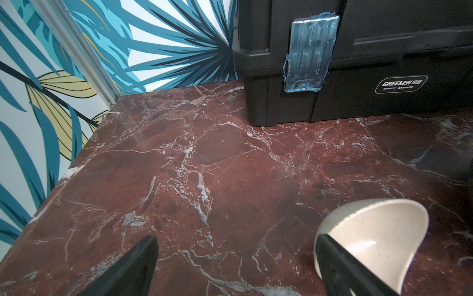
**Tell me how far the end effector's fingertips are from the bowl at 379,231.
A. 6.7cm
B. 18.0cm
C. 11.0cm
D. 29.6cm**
C.

